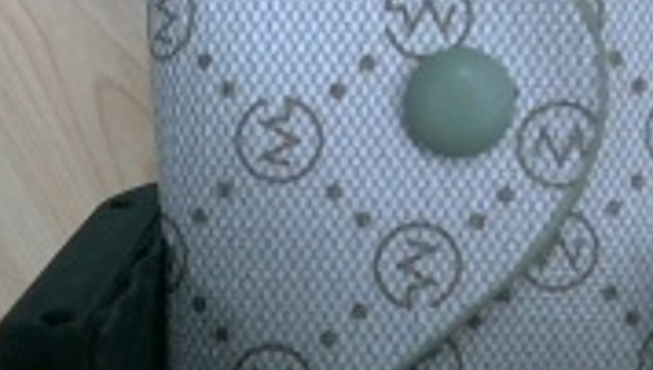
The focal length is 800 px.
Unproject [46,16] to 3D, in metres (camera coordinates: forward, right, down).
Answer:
(0.230, -0.080, -0.048)

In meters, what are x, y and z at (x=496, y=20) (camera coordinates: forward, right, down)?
(0.077, 0.017, -0.016)

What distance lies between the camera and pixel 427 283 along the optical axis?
8.0 cm

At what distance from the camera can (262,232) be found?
0.264 feet

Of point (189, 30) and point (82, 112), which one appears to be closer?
point (189, 30)

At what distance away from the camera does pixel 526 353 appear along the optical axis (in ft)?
0.270

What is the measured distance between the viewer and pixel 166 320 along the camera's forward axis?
87 millimetres

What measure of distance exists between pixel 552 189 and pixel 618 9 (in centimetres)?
1.9

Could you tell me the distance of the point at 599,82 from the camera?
0.079 metres

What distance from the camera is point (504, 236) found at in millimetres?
79

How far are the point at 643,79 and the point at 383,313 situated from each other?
36 mm

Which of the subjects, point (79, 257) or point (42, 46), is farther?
point (42, 46)

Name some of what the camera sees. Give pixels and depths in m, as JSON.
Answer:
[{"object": "grey patterned pouch", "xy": [416, 93], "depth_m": 0.078}]

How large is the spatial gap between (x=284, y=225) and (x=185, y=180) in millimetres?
11

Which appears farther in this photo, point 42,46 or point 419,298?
point 42,46

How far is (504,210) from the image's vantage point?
7.9 cm

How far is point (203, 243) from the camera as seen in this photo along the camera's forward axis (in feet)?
0.269
